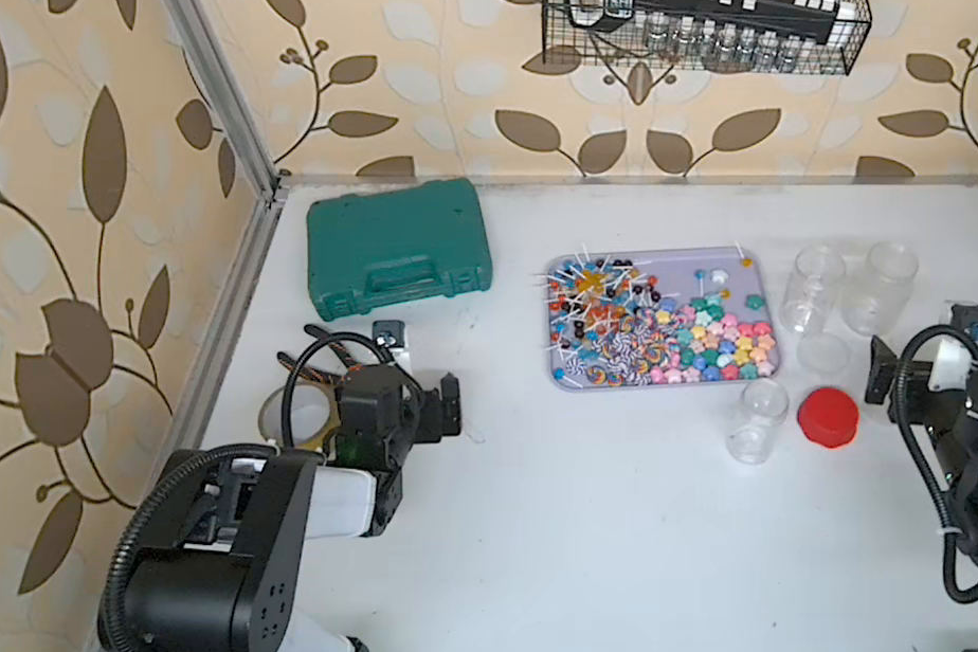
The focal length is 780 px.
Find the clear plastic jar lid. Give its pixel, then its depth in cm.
(819, 355), 102.8 cm
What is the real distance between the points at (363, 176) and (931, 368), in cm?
88.6
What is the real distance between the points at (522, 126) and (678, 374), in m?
0.451
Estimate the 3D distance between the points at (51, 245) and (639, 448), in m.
0.693
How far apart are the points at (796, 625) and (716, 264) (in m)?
0.478
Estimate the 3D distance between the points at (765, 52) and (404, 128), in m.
0.570
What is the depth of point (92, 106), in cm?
85.6
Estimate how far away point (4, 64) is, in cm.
73.0
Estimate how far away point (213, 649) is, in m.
0.451
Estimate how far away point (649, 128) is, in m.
1.190
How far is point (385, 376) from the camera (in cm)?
76.1
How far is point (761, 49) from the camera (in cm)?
89.3
